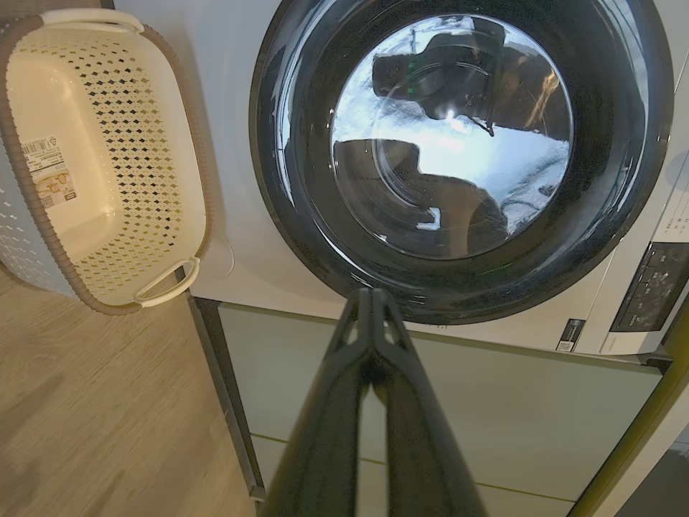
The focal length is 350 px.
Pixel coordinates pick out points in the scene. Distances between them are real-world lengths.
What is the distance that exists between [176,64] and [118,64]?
68 millimetres

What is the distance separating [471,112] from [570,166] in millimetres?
137

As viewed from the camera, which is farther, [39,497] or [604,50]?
[39,497]

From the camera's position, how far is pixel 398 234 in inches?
20.17

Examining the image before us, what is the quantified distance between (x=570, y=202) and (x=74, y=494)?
836 mm

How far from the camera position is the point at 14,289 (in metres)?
0.450

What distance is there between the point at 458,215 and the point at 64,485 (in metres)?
0.705

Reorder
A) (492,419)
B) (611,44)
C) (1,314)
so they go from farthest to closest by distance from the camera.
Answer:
1. (492,419)
2. (1,314)
3. (611,44)

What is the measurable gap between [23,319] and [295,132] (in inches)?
16.56

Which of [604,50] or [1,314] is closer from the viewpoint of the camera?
[604,50]

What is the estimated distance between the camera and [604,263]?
444mm

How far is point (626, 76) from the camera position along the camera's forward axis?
0.322 m

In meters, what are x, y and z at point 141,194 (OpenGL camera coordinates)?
(-0.292, 0.092, -0.529)

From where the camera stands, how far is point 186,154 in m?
0.492

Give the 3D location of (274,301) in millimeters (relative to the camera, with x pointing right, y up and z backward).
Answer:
(-121, -77, -638)

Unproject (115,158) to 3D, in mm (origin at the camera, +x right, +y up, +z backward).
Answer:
(-323, 141, -514)

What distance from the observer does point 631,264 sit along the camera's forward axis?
1.419 ft

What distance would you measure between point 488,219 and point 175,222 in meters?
0.442

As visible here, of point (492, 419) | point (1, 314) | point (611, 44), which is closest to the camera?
point (611, 44)

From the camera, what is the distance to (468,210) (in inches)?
18.79

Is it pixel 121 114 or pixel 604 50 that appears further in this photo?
pixel 121 114

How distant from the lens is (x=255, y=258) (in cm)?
60.3

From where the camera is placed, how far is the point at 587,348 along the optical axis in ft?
1.673
